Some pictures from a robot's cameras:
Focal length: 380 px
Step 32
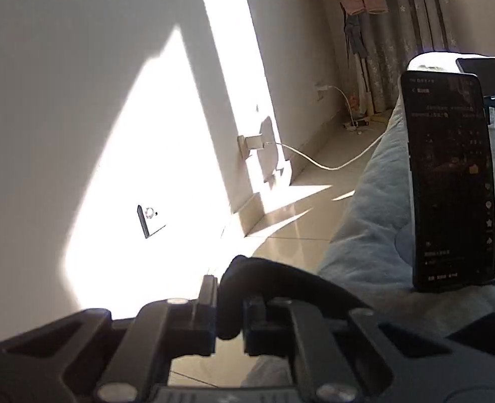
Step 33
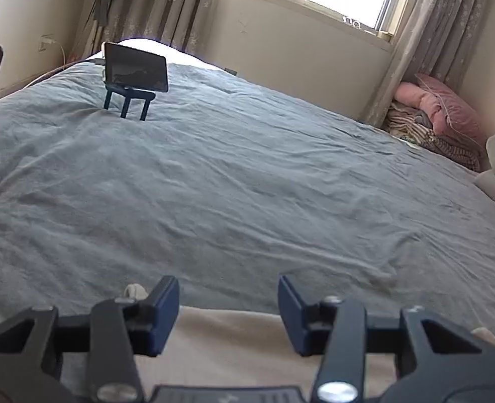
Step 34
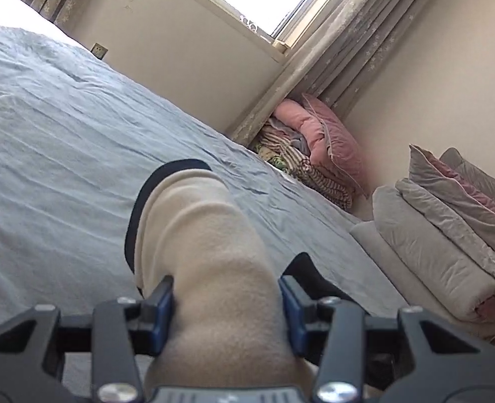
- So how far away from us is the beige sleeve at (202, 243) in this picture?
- 0.142 metres
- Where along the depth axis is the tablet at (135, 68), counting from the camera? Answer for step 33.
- 0.626 metres
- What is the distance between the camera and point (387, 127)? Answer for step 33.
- 2.394 metres
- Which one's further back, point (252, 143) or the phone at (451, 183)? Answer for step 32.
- point (252, 143)
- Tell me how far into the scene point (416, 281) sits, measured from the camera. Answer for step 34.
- 1.106 metres
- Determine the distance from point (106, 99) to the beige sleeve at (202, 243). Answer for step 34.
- 0.757 metres
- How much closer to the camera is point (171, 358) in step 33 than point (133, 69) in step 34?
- 1.817 metres
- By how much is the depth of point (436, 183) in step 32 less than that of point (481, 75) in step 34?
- 1.627 metres
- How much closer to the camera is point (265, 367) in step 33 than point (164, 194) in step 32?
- 0.741 metres
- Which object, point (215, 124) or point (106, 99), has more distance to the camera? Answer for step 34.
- point (215, 124)
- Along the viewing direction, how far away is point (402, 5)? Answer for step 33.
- 2.255 metres
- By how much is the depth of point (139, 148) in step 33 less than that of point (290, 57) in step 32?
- 1.217 metres
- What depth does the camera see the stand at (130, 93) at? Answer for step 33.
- 0.609 metres
